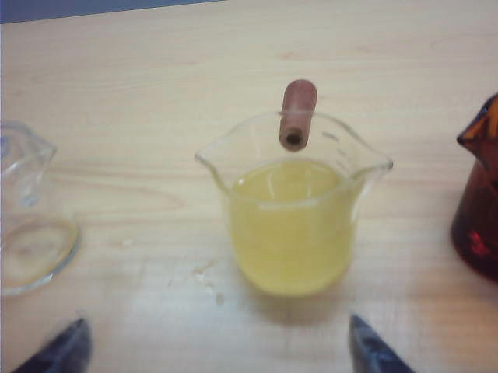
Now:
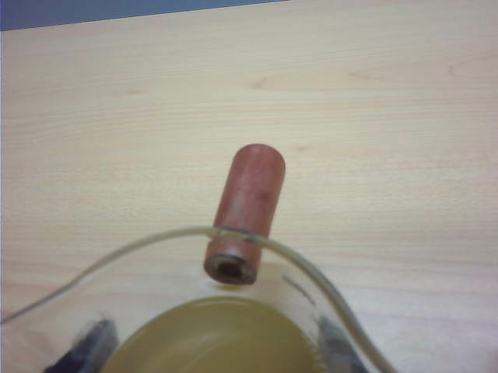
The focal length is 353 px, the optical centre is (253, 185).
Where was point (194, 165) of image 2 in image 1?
[247, 109]
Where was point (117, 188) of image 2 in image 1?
[194, 123]
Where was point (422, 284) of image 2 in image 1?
[401, 165]
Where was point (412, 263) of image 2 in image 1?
[395, 156]
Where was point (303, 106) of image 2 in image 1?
[321, 71]
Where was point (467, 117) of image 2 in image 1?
[440, 76]
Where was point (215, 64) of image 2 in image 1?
[250, 43]
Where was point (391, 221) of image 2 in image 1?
[383, 136]
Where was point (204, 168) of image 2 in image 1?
[254, 110]
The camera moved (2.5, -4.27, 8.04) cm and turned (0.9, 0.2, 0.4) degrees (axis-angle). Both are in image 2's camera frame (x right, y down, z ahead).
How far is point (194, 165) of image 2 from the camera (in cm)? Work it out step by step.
Same point in image 1: (247, 109)
Lens distortion: small
Without the rotation = (247, 109) rotated by (-0.9, -0.2, -0.4) degrees = (245, 115)
Shift in x = 245 − 194 = 51 px
Pixels from centre = 245 − 253 = -8 px
Depth = (focal length × move right − pixels from centre × move ahead) / shift = (353 × 2.5 − (-8) × 8.04) / 51 = (882.5 − (-64.32)) / 51 = 946.82 / 51 = 18.6 cm
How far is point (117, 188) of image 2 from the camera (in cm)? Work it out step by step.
Same point in image 1: (194, 123)
Lens distortion: small
Without the rotation = (194, 123) rotated by (-0.9, -0.2, -0.4) degrees = (192, 129)
Shift in x = 192 − 117 = 75 px
Pixels from centre = 192 − 253 = -61 px
Depth = (focal length × move right − pixels from centre × move ahead) / shift = (353 × 2.5 − (-61) × 8.04) / 75 = (882.5 − (-490.44)) / 75 = 1372.94 / 75 = 18.3 cm
